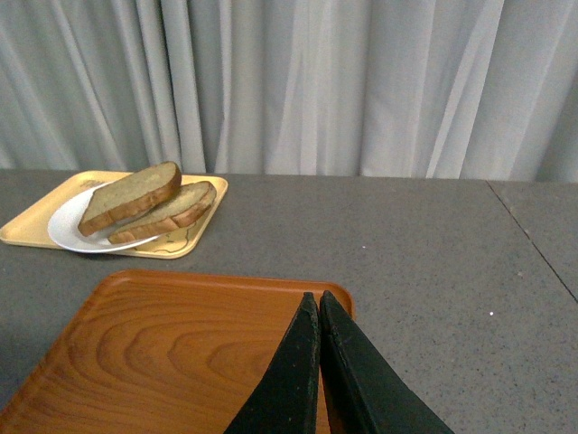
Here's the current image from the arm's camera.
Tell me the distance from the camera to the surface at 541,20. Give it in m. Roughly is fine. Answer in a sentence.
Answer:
The surface at 541,20 sits about 0.49 m away.
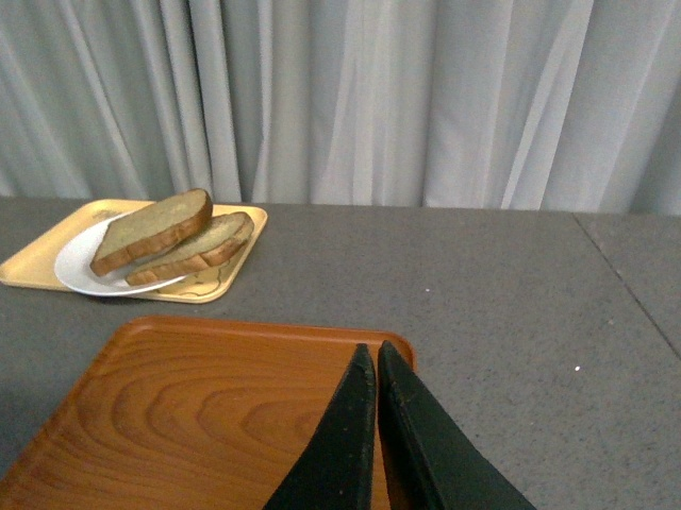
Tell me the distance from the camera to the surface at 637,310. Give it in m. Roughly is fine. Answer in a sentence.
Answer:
The surface at 637,310 sits about 0.47 m away.
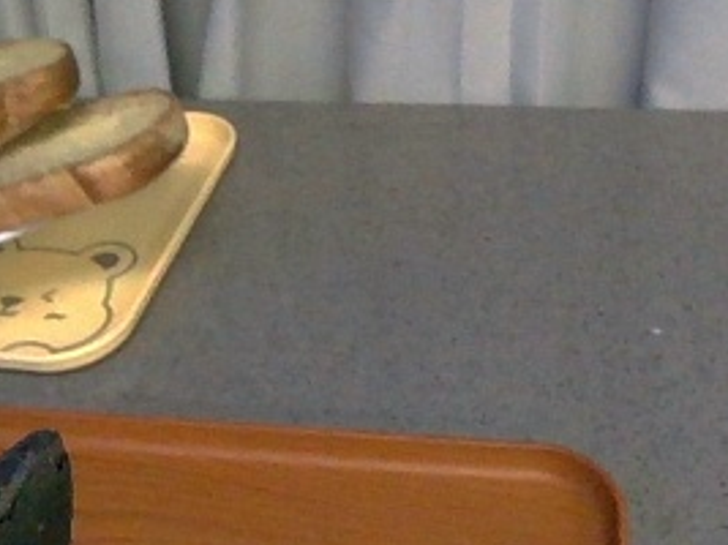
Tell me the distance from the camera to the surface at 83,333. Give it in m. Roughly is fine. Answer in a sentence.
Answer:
The surface at 83,333 sits about 0.51 m away.
